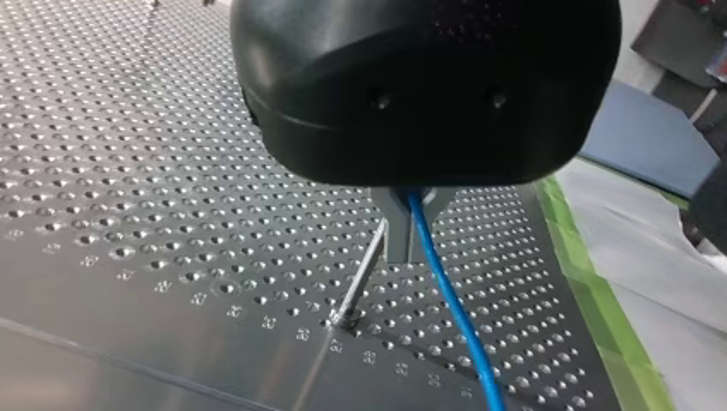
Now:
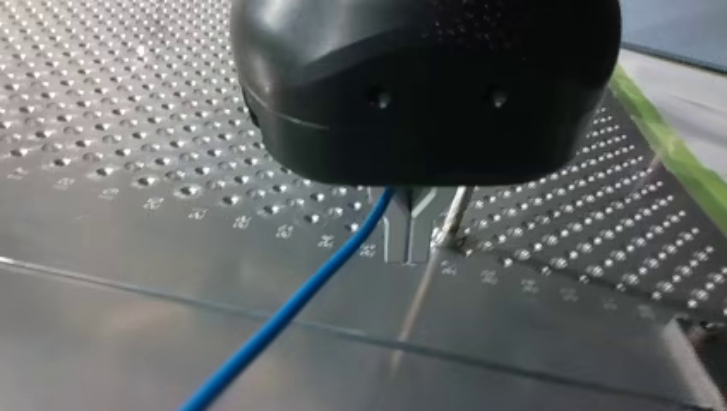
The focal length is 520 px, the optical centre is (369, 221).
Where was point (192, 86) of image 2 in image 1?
[150, 151]
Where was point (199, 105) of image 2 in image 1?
[152, 170]
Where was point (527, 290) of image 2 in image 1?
[400, 372]
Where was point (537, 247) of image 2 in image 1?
[421, 334]
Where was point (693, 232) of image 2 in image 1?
[566, 334]
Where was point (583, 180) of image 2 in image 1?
[481, 276]
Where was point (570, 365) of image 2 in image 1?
out of view
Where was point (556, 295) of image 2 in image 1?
[423, 379]
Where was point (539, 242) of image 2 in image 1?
[423, 329]
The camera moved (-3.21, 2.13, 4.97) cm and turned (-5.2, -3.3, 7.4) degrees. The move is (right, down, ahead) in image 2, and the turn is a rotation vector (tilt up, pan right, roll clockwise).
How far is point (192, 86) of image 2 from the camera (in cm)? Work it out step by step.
In image 1: (150, 151)
Lens distortion: small
Without the rotation = (150, 151) rotated by (5.2, 3.3, -7.4) degrees = (172, 131)
Parallax in y = 131 - 86 = 45 px
Pixels from centre = 131 - 221 = -90 px
Depth = (focal length * move down - pixels from centre * move ahead) / parallax = (520 * 2.13 - (-90) * 4.97) / 45 = (1107.6 - (-447.3)) / 45 = 1554.9 / 45 = 34.6 cm
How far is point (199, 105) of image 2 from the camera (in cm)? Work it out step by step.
In image 1: (152, 170)
Lens distortion: small
Without the rotation = (152, 170) rotated by (5.2, 3.3, -7.4) degrees = (177, 150)
Parallax in y = 150 - 105 = 45 px
Pixels from centre = 150 - 221 = -71 px
Depth = (focal length * move down - pixels from centre * move ahead) / parallax = (520 * 2.13 - (-71) * 4.97) / 45 = (1107.6 - (-352.87)) / 45 = 1460.47 / 45 = 32.5 cm
